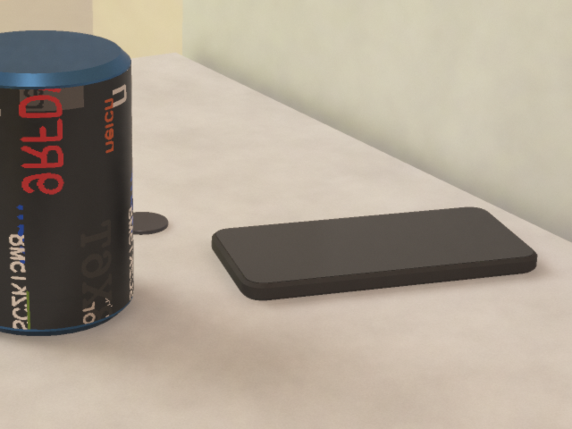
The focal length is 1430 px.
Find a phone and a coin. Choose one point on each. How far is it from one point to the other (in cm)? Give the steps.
Phone: at (369, 253), depth ≈ 64.9 cm
Coin: at (148, 222), depth ≈ 69.2 cm
Difference in the image plane ≈ 10.5 cm
Depth difference = 69.2 − 64.9 = 4.3 cm
Straight-line distance = √(difference in the image plane² + depth difference²) = √(10.5² + 4.3²) = 11.3 cm
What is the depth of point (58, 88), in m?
0.540
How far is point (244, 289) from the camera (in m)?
0.618
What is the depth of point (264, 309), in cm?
61.0
